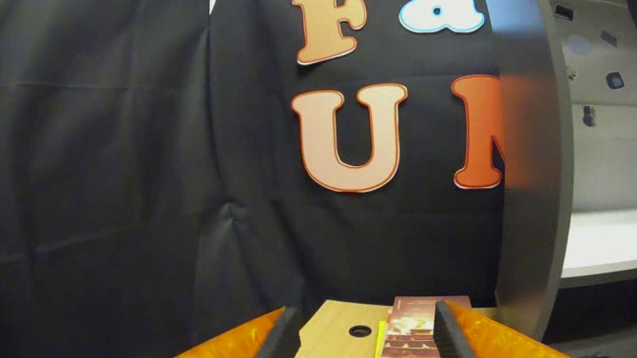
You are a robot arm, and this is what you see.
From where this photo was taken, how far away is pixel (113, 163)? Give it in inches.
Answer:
24.8 in, roughly.
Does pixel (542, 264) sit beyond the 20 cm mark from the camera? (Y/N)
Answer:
Y
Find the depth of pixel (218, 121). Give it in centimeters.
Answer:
Close to 91.2 cm.
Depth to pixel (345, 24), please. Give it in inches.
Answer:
Pixel (345, 24) sits about 29.8 in away.
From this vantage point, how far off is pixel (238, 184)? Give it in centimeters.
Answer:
90.7 cm or so.
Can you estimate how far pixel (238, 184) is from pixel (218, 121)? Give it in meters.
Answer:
~0.236 m
